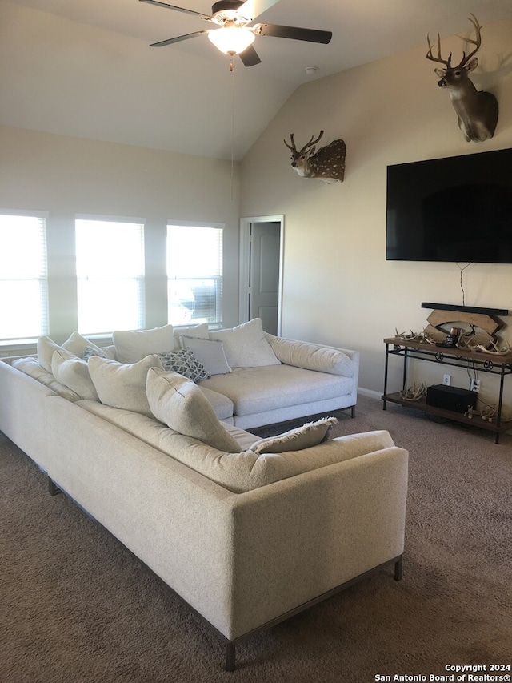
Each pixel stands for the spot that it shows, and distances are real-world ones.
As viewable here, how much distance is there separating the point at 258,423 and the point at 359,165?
312 centimetres

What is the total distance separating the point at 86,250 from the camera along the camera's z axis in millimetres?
6242

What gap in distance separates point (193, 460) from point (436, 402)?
10.9 ft

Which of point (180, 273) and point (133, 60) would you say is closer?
point (133, 60)

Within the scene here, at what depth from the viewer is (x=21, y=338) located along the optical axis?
5.84m

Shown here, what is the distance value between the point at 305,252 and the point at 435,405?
2564 mm

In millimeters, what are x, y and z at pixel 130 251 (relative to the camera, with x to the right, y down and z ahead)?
(-1526, -1092, 6625)

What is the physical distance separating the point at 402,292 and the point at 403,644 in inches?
154

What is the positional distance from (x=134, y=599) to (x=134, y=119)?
5194mm

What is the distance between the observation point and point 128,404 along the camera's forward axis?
2.86 meters

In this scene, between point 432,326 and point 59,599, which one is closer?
point 59,599

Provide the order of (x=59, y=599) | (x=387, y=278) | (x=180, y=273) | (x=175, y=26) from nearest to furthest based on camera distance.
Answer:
(x=59, y=599)
(x=175, y=26)
(x=387, y=278)
(x=180, y=273)

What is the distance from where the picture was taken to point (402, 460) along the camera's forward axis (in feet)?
8.08

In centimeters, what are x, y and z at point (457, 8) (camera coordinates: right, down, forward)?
(159, -262, 428)

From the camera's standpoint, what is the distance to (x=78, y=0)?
4223mm

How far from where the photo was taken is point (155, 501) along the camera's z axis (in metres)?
2.25

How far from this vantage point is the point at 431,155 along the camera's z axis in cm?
516

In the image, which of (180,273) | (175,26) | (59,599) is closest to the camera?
(59,599)

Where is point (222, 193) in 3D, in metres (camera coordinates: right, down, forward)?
(-0.45, -2.01, 7.39)

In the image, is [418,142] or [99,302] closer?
[418,142]

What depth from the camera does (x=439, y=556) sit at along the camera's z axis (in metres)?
2.80

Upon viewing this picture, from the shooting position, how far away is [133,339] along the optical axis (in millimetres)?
4684

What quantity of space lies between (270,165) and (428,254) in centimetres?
279
